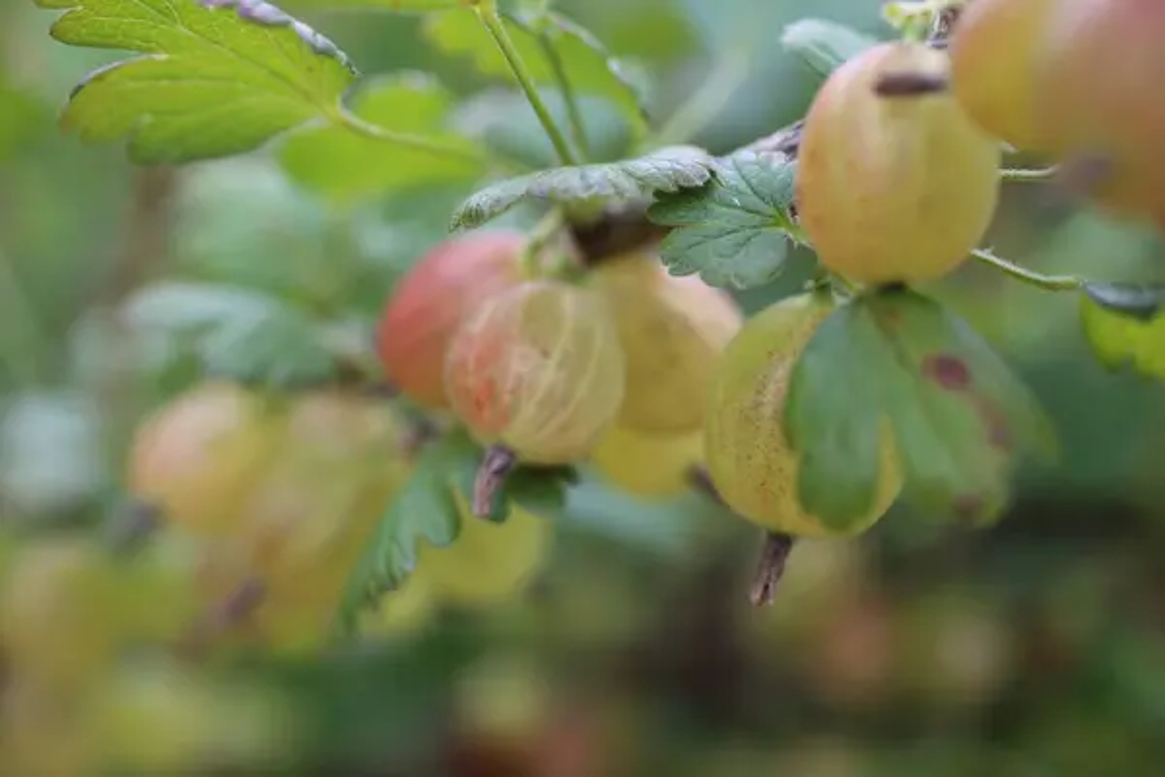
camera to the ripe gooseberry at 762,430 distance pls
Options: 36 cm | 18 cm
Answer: 18 cm
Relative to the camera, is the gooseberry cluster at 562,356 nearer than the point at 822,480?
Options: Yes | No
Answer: No
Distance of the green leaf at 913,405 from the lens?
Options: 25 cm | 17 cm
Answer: 17 cm
